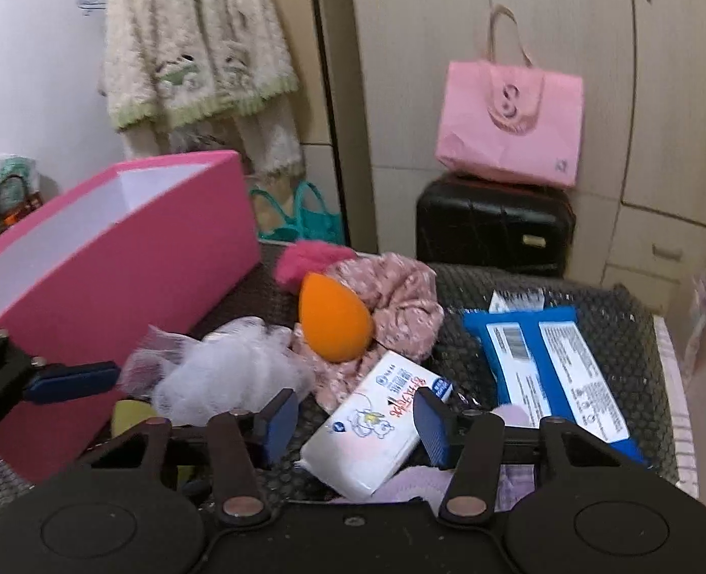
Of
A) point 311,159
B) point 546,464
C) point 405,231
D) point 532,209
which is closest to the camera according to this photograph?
point 546,464

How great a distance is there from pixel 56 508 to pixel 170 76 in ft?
3.344

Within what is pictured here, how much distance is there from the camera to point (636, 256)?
81.3cm

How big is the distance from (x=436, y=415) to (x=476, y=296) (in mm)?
181

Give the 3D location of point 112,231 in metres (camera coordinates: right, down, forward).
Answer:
(-0.149, -0.037, 0.200)

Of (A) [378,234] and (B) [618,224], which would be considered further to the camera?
(A) [378,234]

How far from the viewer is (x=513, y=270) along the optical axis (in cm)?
76.7

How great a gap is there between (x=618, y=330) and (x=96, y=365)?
328 mm

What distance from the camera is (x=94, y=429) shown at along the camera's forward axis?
0.651ft

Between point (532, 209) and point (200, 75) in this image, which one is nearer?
point (532, 209)

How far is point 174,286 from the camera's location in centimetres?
25.9

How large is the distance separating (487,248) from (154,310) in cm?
69.1

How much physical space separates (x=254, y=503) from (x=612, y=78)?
0.980m

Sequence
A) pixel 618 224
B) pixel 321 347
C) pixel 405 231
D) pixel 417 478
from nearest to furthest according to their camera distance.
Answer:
pixel 417 478 → pixel 321 347 → pixel 618 224 → pixel 405 231

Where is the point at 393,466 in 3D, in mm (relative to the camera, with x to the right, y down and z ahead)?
(18, 81, 157)

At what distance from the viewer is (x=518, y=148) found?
70.6 cm

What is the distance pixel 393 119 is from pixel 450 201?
12.50 inches

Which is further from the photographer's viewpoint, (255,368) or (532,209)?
(532,209)

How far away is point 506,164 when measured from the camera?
2.385 feet

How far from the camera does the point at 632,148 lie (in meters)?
0.679

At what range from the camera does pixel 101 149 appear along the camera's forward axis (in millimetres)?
1185

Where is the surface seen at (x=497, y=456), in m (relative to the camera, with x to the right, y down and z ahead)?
(0.032, 0.037, 0.073)

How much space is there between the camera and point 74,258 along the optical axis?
0.579 feet
